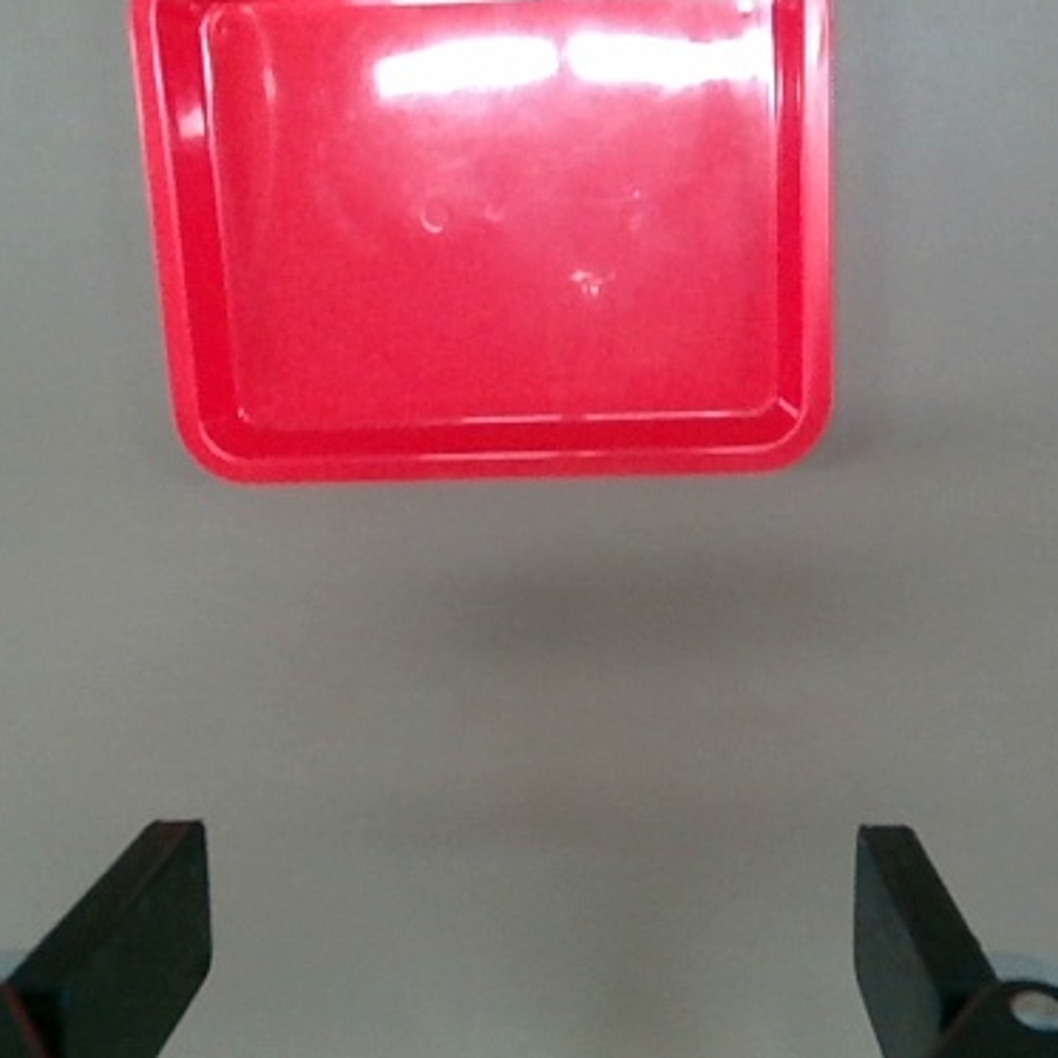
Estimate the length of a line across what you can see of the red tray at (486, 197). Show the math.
True size ≈ 33.2 cm
Opposite edges: (153, 218), (831, 189)
Size in the image = √((831 - 153)² + (218 - 189)²) = 679 px
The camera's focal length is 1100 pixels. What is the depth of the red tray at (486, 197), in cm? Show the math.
Distance = focal length · true size / size in the image = 1100 · 33.2 / 679 = 53.8 cm
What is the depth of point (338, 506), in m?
0.61
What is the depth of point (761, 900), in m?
0.65
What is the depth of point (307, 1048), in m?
0.69
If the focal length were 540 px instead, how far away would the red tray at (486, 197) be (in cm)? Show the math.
Distance = focal length · true size / size in the image = 540 · 33.2 / 679 = 26.4 cm
